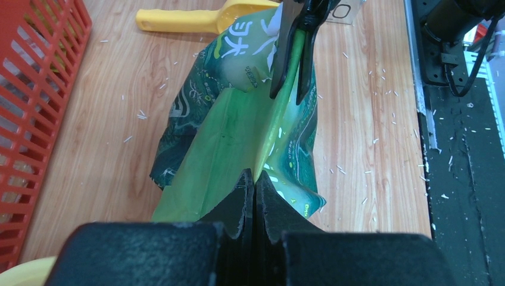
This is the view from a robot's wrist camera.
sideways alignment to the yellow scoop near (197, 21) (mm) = 79 to the left
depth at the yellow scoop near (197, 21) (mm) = 339
